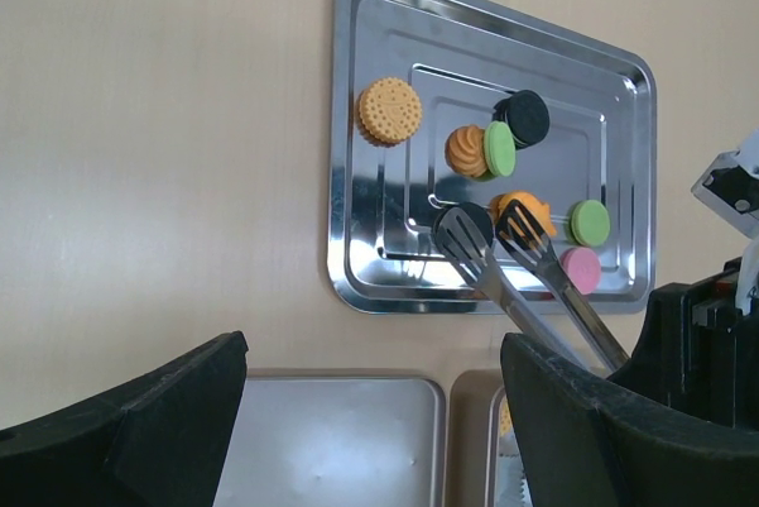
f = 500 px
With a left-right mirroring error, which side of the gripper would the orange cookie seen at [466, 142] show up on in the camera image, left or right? Left.
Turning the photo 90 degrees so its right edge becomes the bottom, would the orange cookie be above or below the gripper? Below.
